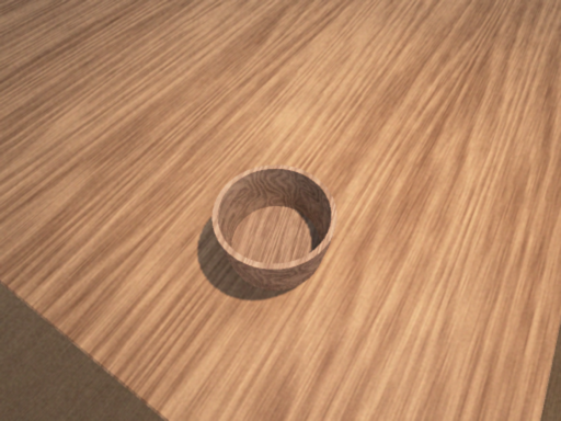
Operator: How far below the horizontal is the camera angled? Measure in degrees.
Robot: 56
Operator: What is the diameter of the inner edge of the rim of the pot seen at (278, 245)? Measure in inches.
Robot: 3.7
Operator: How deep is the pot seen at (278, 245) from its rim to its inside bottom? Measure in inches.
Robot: 2.1
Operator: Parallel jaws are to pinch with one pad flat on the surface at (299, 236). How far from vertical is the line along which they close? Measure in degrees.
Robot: 0
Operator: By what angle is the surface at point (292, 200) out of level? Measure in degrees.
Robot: 83
